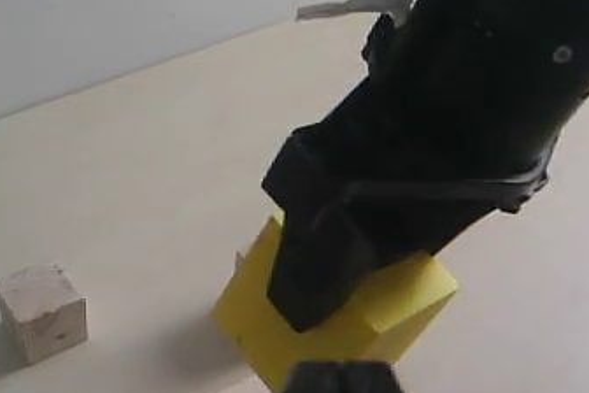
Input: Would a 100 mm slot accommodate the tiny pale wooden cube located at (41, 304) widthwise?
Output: Yep.
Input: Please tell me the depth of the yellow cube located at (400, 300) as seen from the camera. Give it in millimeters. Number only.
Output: 328
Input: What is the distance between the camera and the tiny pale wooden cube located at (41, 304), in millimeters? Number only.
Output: 508
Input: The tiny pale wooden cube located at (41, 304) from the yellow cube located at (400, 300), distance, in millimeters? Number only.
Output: 268
